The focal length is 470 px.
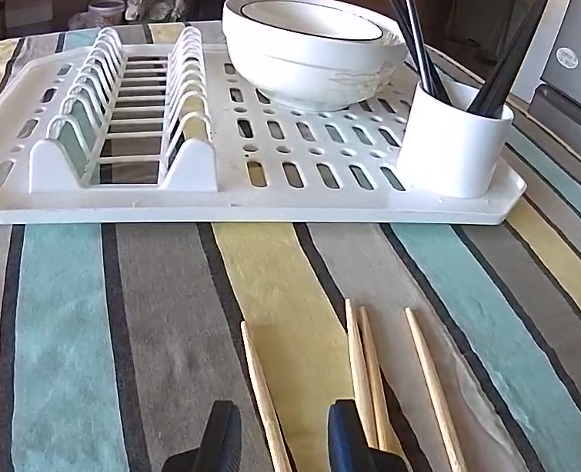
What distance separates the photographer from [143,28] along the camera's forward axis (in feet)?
1.706

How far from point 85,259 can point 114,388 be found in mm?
78

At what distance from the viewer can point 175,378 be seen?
0.583ft

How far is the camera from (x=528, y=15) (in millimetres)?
286

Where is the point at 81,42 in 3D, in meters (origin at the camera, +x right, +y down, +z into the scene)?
(-0.234, -0.225, 0.469)

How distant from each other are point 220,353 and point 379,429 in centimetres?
7.2

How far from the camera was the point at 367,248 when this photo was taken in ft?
0.854

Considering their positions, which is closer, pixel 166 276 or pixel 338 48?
pixel 166 276

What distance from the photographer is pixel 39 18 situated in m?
1.240

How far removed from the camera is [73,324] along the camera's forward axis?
0.189 meters

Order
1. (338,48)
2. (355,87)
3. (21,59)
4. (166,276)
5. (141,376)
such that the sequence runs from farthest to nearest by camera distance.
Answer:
(21,59)
(355,87)
(338,48)
(166,276)
(141,376)

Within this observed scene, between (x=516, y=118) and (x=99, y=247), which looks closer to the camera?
(x=99, y=247)

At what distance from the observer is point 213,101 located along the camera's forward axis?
0.371 meters

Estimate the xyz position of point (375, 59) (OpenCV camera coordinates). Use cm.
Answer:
(6.2, -13.0, 32.7)

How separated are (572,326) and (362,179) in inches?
6.42

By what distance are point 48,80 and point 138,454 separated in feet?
1.148

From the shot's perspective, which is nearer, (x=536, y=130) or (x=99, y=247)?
(x=99, y=247)

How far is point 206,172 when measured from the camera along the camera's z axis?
255mm

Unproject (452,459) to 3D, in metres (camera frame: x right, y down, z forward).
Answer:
(0.065, 0.087, 0.165)

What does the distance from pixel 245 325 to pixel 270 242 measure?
60 mm

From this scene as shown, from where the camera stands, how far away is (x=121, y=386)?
17.0cm

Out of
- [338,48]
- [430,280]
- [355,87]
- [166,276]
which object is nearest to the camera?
[166,276]

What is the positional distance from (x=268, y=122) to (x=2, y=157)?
0.639ft
